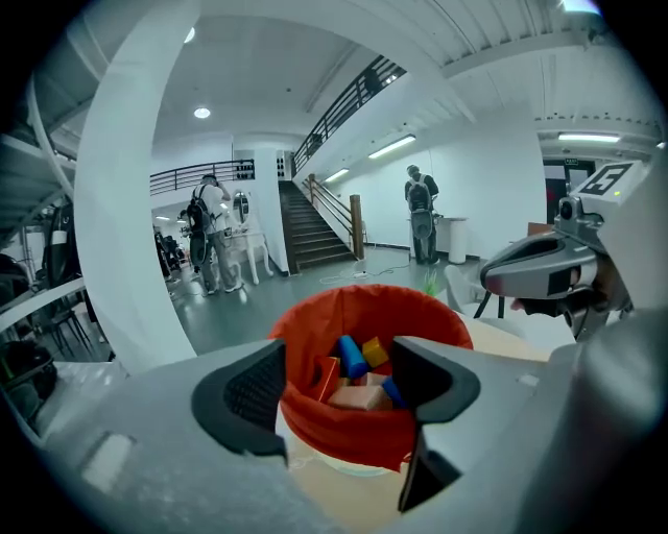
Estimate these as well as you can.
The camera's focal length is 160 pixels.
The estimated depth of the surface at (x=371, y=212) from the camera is 4.167 m.
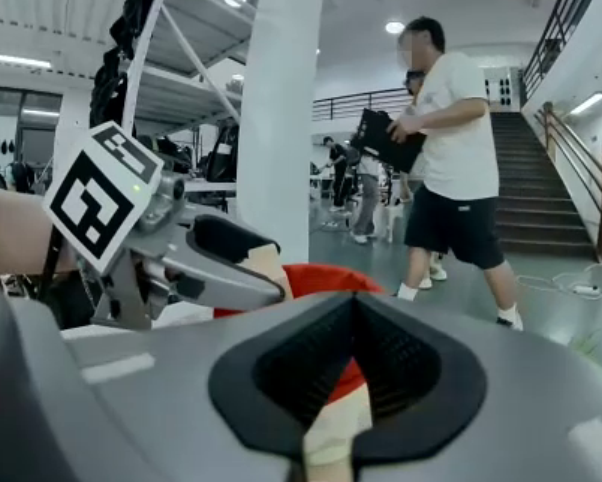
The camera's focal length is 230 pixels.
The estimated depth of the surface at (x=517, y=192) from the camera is 2.131 m.
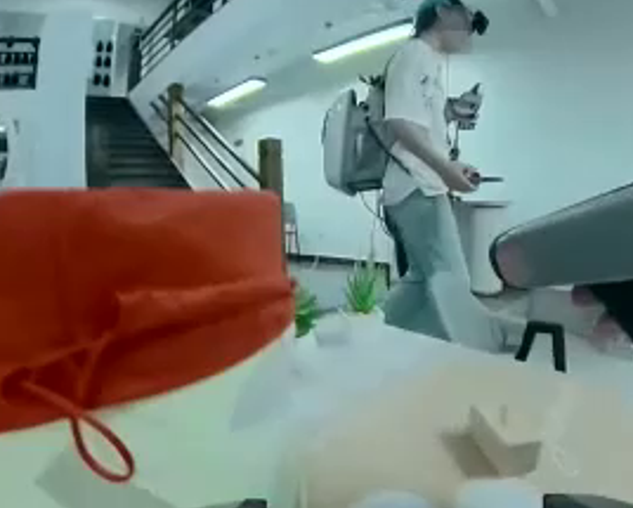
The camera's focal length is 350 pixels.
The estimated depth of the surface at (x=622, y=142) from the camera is 2.058 m.
